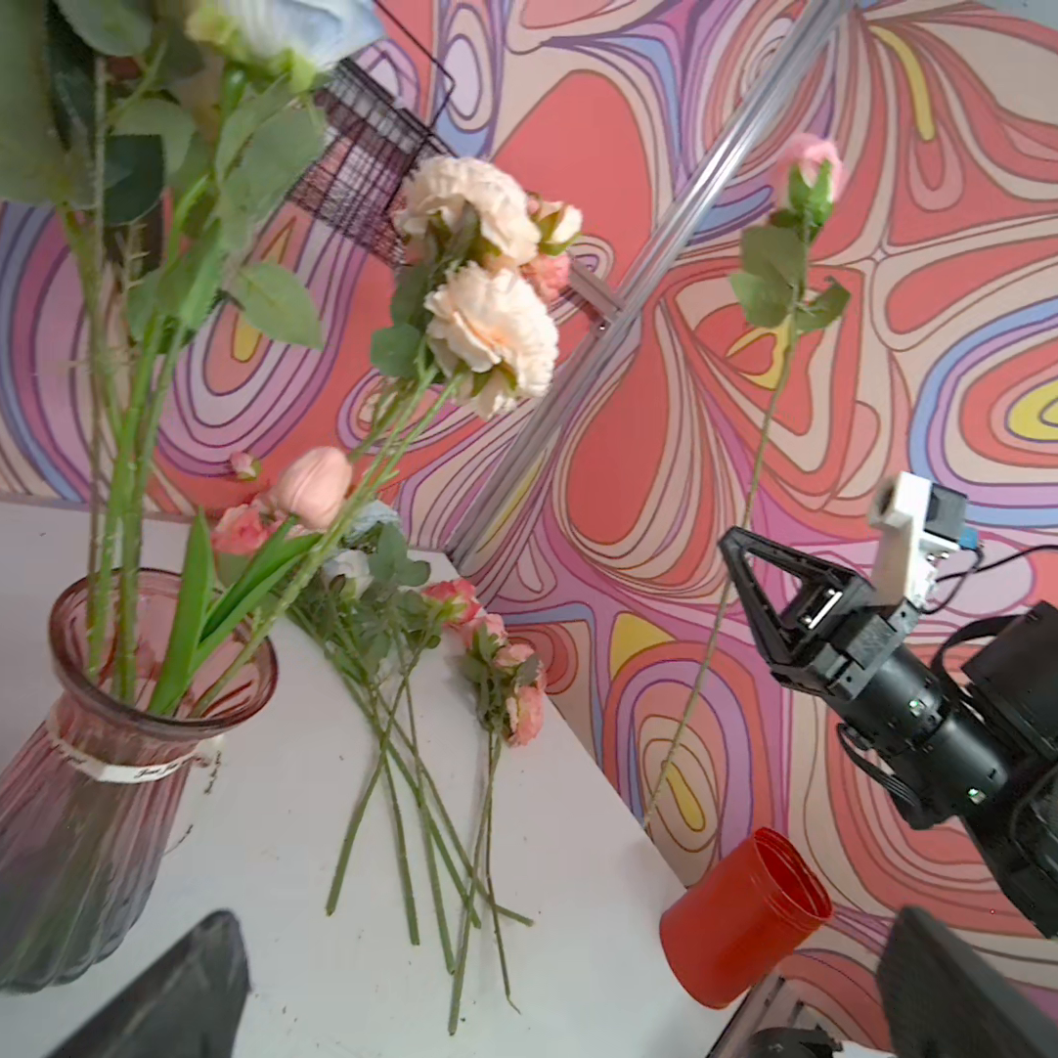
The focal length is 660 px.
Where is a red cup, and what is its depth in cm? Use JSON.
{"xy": [757, 906], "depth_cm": 65.0}
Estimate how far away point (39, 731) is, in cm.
31.7
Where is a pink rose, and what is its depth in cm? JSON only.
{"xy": [307, 495], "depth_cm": 33.7}
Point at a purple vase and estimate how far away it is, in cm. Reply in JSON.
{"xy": [40, 886], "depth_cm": 32.2}
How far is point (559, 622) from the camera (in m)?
1.015
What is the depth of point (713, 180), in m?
0.903
